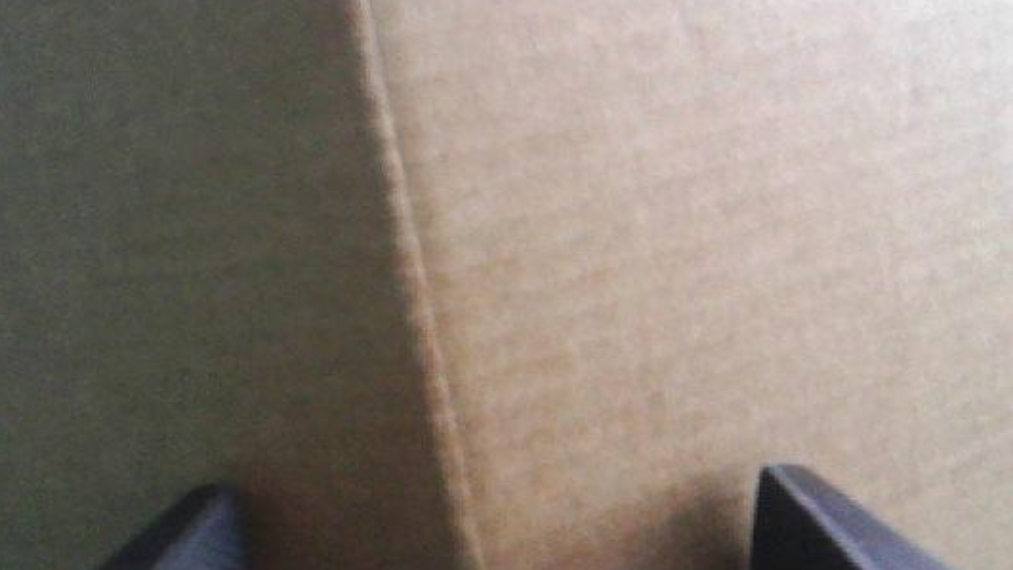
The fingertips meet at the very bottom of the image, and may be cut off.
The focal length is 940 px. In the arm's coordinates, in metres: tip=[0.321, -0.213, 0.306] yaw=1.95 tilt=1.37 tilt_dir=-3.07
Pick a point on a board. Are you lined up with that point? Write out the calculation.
Board: at (649, 229)
Spot straight below the gripper: (501, 543)
Offset right in the picture ≈ -0.017 m (as if seen from straight overhead; perspective puts the point's pixel right of the landing spot)
Offset up in the picture ≈ 0.021 m
Picture right, in the arm's axes = (cos(yaw), sin(yaw)) = (cos(1.95), sin(1.95)) = (-0.370, 0.929)
Picture up, in the arm's axes = (-sin(yaw), cos(yaw)) = (-0.929, -0.370)
Move = offset right × picture right + offset up × picture up = -0.017 × (-0.370, 0.929) + 0.021 × (-0.929, -0.370) = (-0.013, -0.024) m
New position = tip + move = (0.321, -0.213) + (-0.013, -0.024) = (0.308, -0.237) m
Distance to move = √((-0.013)² + (-0.024)²) = 0.027 m
Lined up (within 0.02 m)? 0.027 ≥ 0.02, so no
